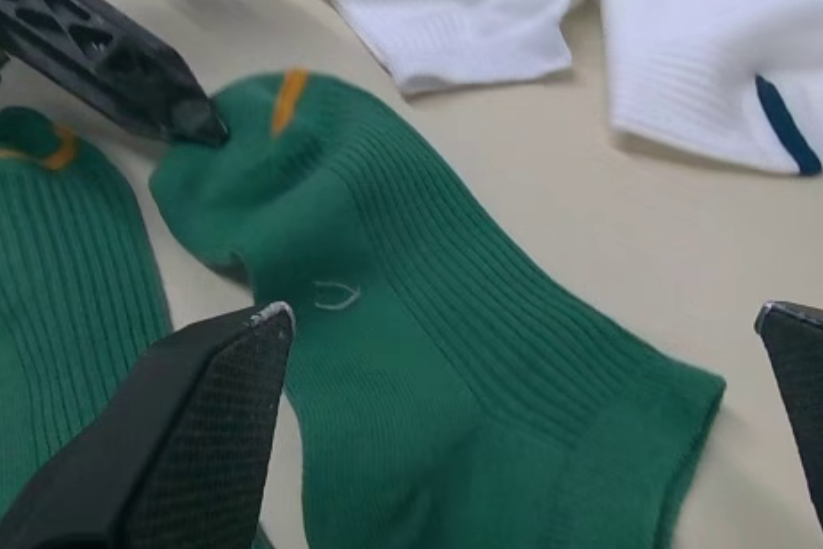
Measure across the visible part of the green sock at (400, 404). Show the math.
True size ~ 8.9 cm
Opposite edges: (305, 522), (523, 255)
Size in the image = sqrt((523 - 305)**2 + (522 - 255)**2) = 345 px
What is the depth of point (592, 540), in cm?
15.0
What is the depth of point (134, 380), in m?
0.072
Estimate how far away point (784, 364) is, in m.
0.098
